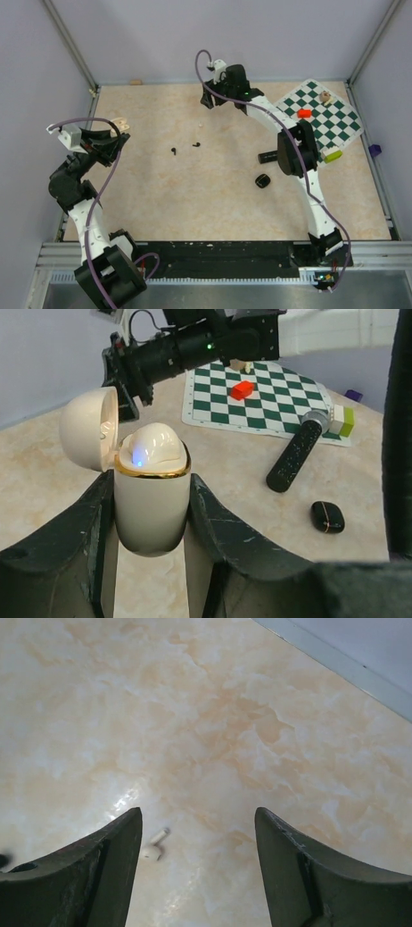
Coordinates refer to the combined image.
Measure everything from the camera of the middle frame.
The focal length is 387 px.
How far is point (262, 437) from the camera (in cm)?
74.7
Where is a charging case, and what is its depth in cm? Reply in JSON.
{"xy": [328, 517], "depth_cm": 56.4}
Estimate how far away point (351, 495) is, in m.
0.64
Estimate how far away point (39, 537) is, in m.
0.09
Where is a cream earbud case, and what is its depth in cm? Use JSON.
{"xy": [150, 508], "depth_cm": 10.5}
